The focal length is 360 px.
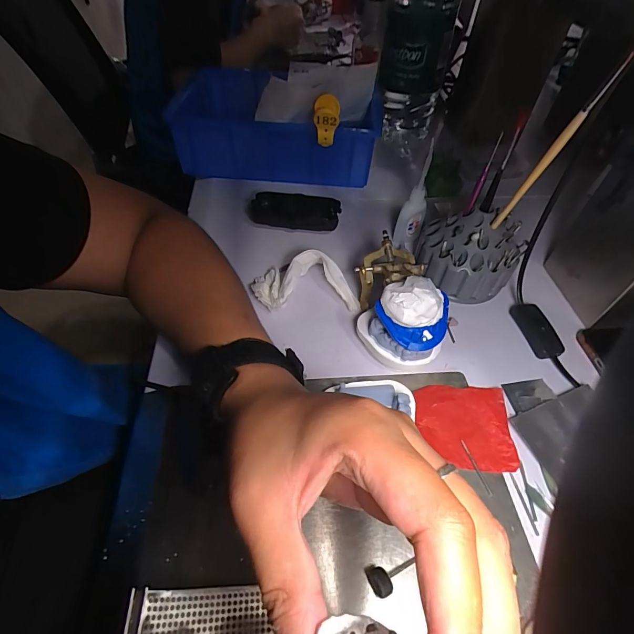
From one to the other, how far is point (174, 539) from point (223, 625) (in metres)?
0.065

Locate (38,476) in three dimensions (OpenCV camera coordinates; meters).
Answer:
(-0.201, 0.115, 0.260)

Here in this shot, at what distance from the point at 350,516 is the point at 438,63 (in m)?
0.627

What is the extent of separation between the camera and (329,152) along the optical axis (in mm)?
497

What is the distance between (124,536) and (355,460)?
21.6 centimetres

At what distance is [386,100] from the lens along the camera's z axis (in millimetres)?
572

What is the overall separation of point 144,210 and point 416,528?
1.073ft

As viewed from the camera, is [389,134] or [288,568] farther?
[389,134]

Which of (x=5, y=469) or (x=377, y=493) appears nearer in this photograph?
(x=377, y=493)

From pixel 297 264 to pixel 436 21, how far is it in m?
0.427

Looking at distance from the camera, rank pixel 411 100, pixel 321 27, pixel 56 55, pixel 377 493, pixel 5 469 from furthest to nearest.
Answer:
pixel 321 27
pixel 56 55
pixel 411 100
pixel 5 469
pixel 377 493

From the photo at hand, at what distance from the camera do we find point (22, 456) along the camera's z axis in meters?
0.245

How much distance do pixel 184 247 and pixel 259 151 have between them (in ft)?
0.804

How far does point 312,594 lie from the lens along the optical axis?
127mm

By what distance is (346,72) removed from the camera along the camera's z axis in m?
0.475

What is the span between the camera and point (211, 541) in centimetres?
24.7

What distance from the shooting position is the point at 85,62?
990mm

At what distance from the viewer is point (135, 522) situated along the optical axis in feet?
0.841

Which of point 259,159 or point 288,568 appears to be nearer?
point 288,568

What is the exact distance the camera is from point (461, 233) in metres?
0.433

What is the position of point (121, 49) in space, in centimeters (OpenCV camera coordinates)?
(-106.6, -145.9, 196.8)

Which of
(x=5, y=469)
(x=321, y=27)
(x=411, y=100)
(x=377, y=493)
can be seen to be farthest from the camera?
(x=321, y=27)

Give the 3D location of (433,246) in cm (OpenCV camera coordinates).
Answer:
(14.6, -8.9, 45.2)
